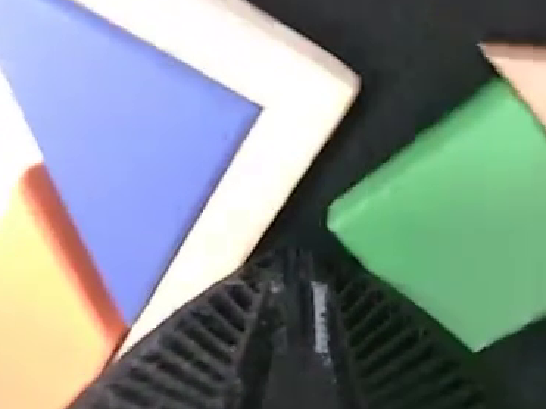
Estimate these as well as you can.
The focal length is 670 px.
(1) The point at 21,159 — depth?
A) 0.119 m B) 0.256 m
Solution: A
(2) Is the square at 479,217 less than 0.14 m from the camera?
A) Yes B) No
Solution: A
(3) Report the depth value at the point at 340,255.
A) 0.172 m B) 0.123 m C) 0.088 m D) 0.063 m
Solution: B
